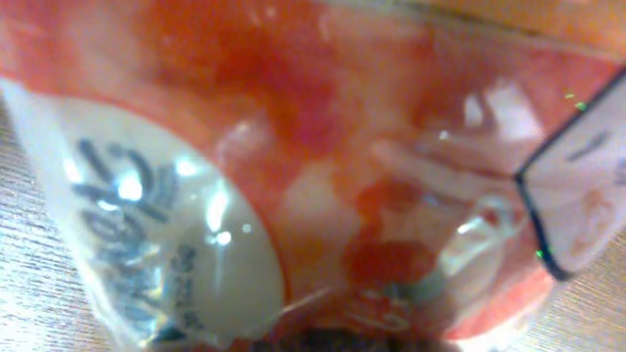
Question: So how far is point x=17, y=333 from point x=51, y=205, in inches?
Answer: Roughly 2.2 inches.

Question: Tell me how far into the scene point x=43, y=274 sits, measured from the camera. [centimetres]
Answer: Point x=43, y=274 sits about 10.5 centimetres away.

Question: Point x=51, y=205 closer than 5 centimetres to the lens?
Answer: nope

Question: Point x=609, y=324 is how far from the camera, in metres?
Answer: That's 0.171 metres.

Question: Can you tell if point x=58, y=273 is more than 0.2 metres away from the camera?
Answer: nope

